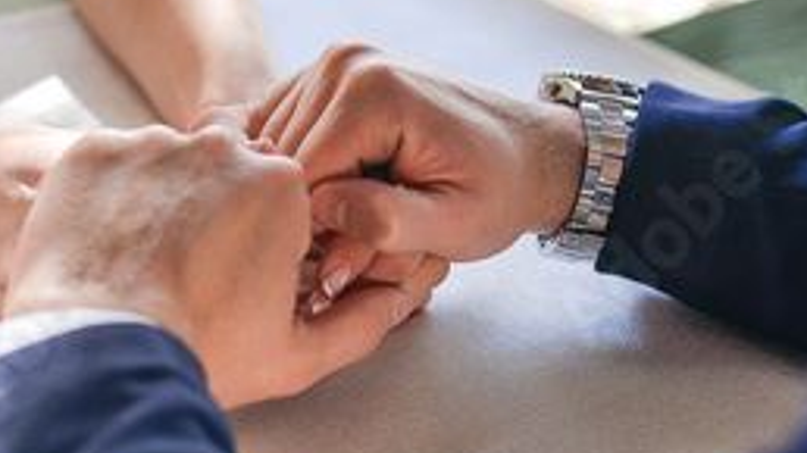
Is the point at (364, 85) further back in the scene than the point at (104, 395)?
Answer:
Yes.
is the wristwatch further away than 30 centimetres from cam
Answer:
Yes.
Is the point at (567, 276) more distant from the camera than 40 centimetres?
Answer:
Yes.
the camera and the point at (695, 323) more than 200 centimetres apart?
Answer:
No.
